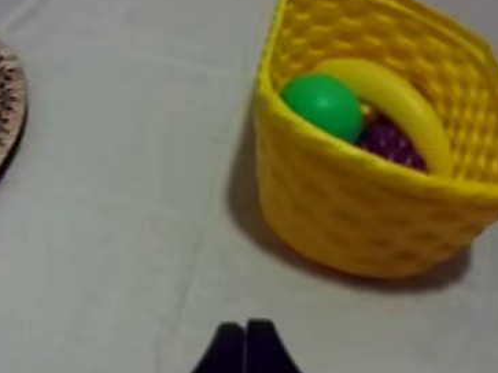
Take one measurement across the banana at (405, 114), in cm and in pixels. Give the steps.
True span ≈ 10.8 cm
Edges: (344, 59), (451, 156)
Span in the image = sqrt((451 - 344)^2 + (156 - 59)^2) = 144 px
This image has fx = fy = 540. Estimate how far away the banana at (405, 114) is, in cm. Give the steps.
Depth = focal length * true span / span in the image = 540 * 10.8 / 144 = 40.5 cm
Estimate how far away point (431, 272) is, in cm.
35.0
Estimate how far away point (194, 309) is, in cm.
29.0
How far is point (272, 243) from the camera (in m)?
0.334
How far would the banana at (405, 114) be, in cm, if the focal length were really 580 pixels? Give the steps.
Depth = focal length * true span / span in the image = 580 * 10.8 / 144 = 43.5 cm
